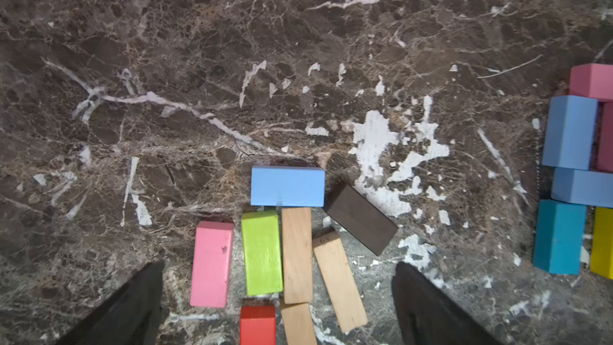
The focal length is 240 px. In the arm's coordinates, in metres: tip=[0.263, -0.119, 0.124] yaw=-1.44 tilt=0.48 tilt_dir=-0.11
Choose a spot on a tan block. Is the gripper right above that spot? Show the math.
Tan block: pixel (297, 255)
Where the gripper would land: (264, 205)
Error right in the picture: about 0.027 m
Error up in the picture: about -0.040 m
Picture right, in the arm's axes = (cos(yaw), sin(yaw)) = (cos(-1.44), sin(-1.44)) = (0.130, -0.991)
Picture up, in the arm's axes = (-sin(yaw), cos(yaw)) = (0.991, 0.130)
Move = error right * picture right + error up * picture up = 0.027 * (0.130, -0.991) + (-0.040) * (0.991, 0.130) = (-0.036, -0.032) m
Goal = tip + move = (0.263, -0.119) + (-0.036, -0.032) = (0.227, -0.151) m
Distance to move = sqrt((-0.036)^2 + (-0.032)^2) = 0.048 m
Lined up (within 0.02 m)? 0.048 >= 0.02, so no
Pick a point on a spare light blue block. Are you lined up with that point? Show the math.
Spare light blue block: pixel (287, 186)
Where the gripper would land: (264, 205)
Error right in the picture: about 0.019 m
Error up in the picture: about 0.014 m
Picture right, in the arm's axes = (cos(yaw), sin(yaw)) = (cos(-1.44), sin(-1.44)) = (0.130, -0.991)
Picture up, in the arm's axes = (-sin(yaw), cos(yaw)) = (0.991, 0.130)
Move = error right * picture right + error up * picture up = 0.019 * (0.130, -0.991) + 0.014 * (0.991, 0.130) = (0.016, -0.017) m
Goal = tip + move = (0.263, -0.119) + (0.016, -0.017) = (0.279, -0.136) m
Distance to move = sqrt(0.016^2 + (-0.017)^2) = 0.023 m
Lined up (within 0.02 m)? 0.023 >= 0.02, so no
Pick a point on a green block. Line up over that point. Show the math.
Green block: pixel (262, 253)
Where the gripper would land: (264, 205)
Error right in the picture: about -0.002 m
Error up in the picture: about -0.037 m
Picture right, in the arm's axes = (cos(yaw), sin(yaw)) = (cos(-1.44), sin(-1.44)) = (0.130, -0.991)
Picture up, in the arm's axes = (-sin(yaw), cos(yaw)) = (0.991, 0.130)
Move = error right * picture right + error up * picture up = -0.002 * (0.130, -0.991) + (-0.037) * (0.991, 0.130) = (-0.037, -0.003) m
Goal = tip + move = (0.263, -0.119) + (-0.037, -0.003) = (0.226, -0.122) m
Distance to move = sqrt((-0.037)^2 + (-0.003)^2) = 0.037 m
Lined up before the move (within 0.02 m)? 0.037 >= 0.02, so no
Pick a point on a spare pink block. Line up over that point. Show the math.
Spare pink block: pixel (211, 264)
Where the gripper would land: (264, 205)
Error right in the picture: about -0.042 m
Error up in the picture: about -0.044 m
Picture right, in the arm's axes = (cos(yaw), sin(yaw)) = (cos(-1.44), sin(-1.44)) = (0.130, -0.991)
Picture up, in the arm's axes = (-sin(yaw), cos(yaw)) = (0.991, 0.130)
Move = error right * picture right + error up * picture up = -0.042 * (0.130, -0.991) + (-0.044) * (0.991, 0.130) = (-0.049, 0.036) m
Goal = tip + move = (0.263, -0.119) + (-0.049, 0.036) = (0.214, -0.083) m
Distance to move = sqrt((-0.049)^2 + 0.036^2) = 0.061 m
Lined up before the move (within 0.02 m)? 0.061 >= 0.02, so no
